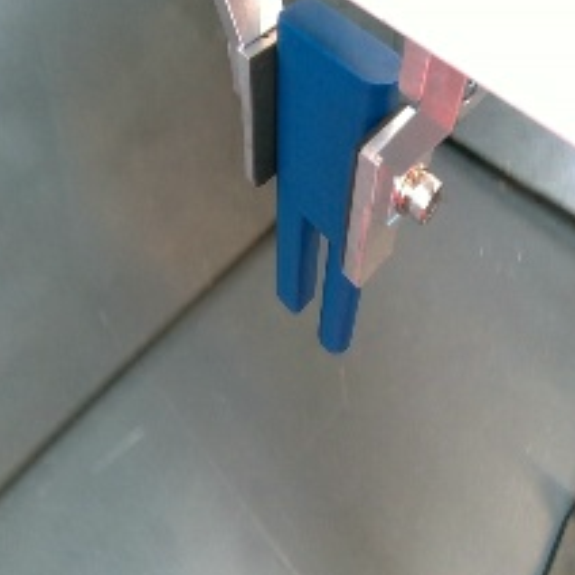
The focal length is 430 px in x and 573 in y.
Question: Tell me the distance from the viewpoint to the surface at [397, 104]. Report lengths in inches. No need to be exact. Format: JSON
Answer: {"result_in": 4}

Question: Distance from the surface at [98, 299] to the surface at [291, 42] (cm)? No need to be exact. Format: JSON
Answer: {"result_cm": 16}

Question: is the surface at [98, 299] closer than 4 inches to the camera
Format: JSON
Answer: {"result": false}

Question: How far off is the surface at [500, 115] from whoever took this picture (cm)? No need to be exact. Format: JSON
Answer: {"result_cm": 31}

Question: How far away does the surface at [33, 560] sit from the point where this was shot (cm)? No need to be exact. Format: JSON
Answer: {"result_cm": 20}

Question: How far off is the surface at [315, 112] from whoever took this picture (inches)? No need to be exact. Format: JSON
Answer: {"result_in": 5}

